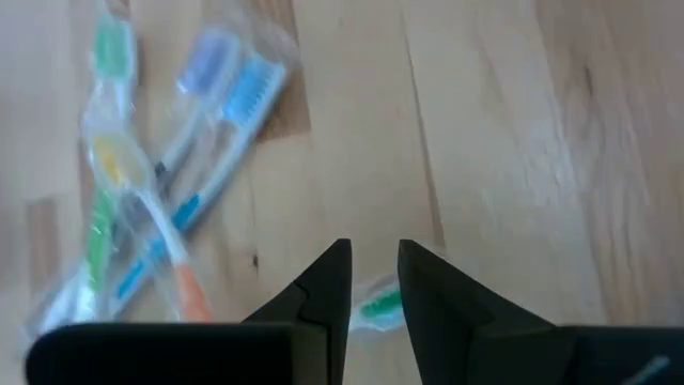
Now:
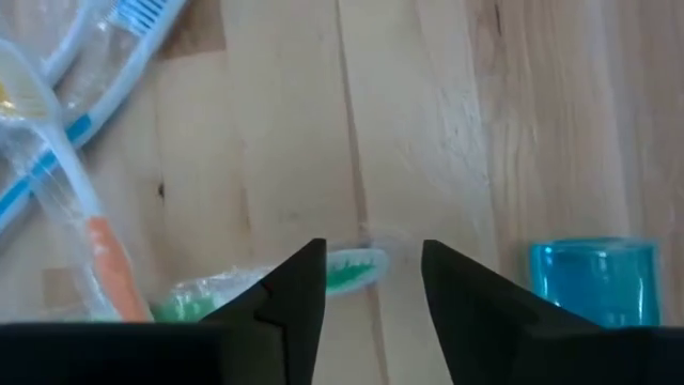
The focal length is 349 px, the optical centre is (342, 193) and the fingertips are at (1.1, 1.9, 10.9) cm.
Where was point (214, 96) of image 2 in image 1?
[301, 174]
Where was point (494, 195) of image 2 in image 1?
[599, 263]
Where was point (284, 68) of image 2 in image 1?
[365, 143]
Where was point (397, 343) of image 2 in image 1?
out of view
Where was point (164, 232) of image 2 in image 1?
[257, 297]
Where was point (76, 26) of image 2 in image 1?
[190, 124]
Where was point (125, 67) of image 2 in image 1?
[227, 154]
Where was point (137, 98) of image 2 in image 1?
[236, 180]
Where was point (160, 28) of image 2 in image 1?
[256, 118]
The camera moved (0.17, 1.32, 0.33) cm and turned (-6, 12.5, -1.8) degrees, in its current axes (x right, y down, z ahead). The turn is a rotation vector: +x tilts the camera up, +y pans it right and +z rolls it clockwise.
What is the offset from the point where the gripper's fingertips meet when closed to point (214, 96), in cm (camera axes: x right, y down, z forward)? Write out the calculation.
Match in image 1: (301, 174)
Lens distortion: small
With the camera's turn undone = (301, 174) rotated by (6, -12.5, 1.8) degrees = (221, 132)
Shift in y = 132 - 96 = 36 px
Pixels from centre = 132 - 193 = -61 px
Depth = (focal length * move down - pixels from centre * move ahead) / shift = (349 * 1.32 - (-61) * 0.33) / 36 = (460.68 - (-20.13)) / 36 = 480.81 / 36 = 13.4 cm
Right of the camera = (x - centre x) * depth / focal length = (214 - 342) * 13.4 / 349 = -4.9 cm
Down from the camera = (y - centre y) * depth / focal length = (96 - 193) * 13.4 / 349 = -3.7 cm
From the fingertips = (right, down, depth) - fingertips = (-4.9, -3.7, 13.4) - (1.1, 1.9, 10.9) = (-6.0, -5.6, 2.5) cm
If I closed now, would that point be between the fingertips? no
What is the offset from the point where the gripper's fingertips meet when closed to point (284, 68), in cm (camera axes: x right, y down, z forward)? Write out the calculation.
Match in image 1: (365, 143)
Lens distortion: small
With the camera's turn undone = (365, 143) rotated by (6, -12.5, 1.8) degrees = (290, 104)
Shift in y = 104 - 68 = 36 px
Pixels from centre = 104 - 193 = -89 px
Depth = (focal length * move down - pixels from centre * move ahead) / shift = (349 * 1.32 - (-89) * 0.33) / 36 = (460.68 - (-29.37)) / 36 = 490.05 / 36 = 13.6 cm
Right of the camera = (x - centre x) * depth / focal length = (284 - 342) * 13.6 / 349 = -2.3 cm
Down from the camera = (y - centre y) * depth / focal length = (68 - 193) * 13.6 / 349 = -4.9 cm
From the fingertips = (right, down, depth) - fingertips = (-2.3, -4.9, 13.6) - (1.1, 1.9, 10.9) = (-3.4, -6.8, 2.7) cm
If I closed now, would that point be between the fingertips? no
